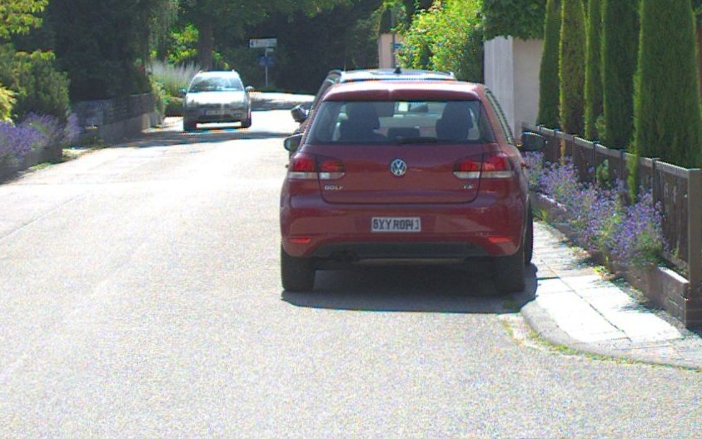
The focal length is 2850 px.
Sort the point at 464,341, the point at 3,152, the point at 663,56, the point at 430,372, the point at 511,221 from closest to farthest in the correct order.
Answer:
the point at 430,372
the point at 464,341
the point at 511,221
the point at 663,56
the point at 3,152

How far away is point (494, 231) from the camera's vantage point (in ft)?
64.1

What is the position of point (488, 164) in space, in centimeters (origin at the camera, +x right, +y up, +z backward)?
(94, 38, -1964)

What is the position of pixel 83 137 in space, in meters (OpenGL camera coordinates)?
(-4.64, 1.42, -49.57)

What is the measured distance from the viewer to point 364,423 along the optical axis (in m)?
12.6

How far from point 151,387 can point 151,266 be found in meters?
8.68

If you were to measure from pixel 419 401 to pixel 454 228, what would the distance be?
613cm

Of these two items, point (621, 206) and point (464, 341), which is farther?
point (621, 206)

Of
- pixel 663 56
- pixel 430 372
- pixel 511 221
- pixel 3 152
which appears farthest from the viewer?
pixel 3 152

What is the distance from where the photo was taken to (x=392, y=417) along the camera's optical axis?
1285 centimetres

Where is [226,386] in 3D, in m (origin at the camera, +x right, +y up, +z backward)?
(-0.62, -0.82, -14.16)

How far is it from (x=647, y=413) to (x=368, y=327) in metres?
4.63

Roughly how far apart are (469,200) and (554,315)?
142 centimetres

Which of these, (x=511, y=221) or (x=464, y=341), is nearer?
(x=464, y=341)

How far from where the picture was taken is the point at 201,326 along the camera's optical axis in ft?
57.5

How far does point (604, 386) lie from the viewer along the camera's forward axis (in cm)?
1416

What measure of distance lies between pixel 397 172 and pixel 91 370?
16.5 feet

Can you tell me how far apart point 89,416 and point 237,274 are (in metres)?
8.87

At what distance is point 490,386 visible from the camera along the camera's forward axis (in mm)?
14222

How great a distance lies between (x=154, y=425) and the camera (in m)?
12.7

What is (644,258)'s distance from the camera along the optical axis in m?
18.5

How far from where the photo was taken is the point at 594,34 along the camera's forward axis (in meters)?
25.7

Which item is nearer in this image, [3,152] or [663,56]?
[663,56]
